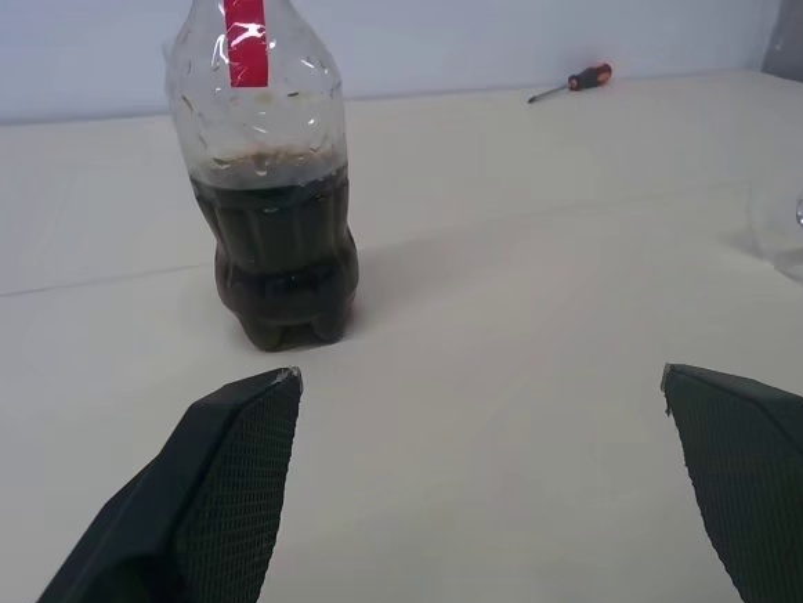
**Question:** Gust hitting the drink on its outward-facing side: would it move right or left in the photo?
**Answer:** Right

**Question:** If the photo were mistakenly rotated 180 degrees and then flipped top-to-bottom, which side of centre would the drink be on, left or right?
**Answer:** Right

